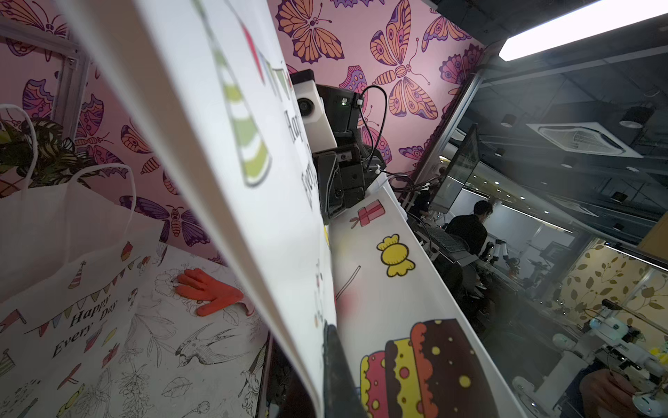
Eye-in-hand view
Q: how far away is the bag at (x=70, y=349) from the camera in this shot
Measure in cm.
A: approximately 28.3 centimetres
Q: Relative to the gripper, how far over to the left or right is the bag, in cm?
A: left: 30.6 centimetres
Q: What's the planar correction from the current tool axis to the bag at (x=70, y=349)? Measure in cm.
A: left: 30.6 centimetres and down: 18.6 centimetres
